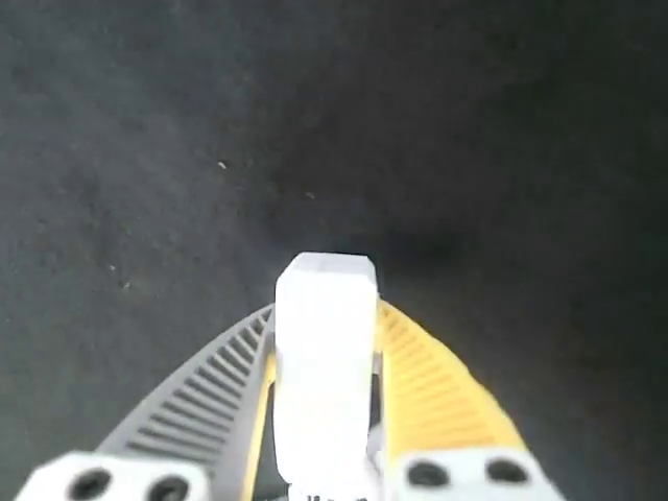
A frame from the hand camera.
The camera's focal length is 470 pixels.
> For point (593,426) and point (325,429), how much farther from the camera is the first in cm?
Roughly 2.6cm.
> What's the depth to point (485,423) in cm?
8.5cm from the camera.
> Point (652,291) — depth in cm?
I'd estimate 12.6cm.
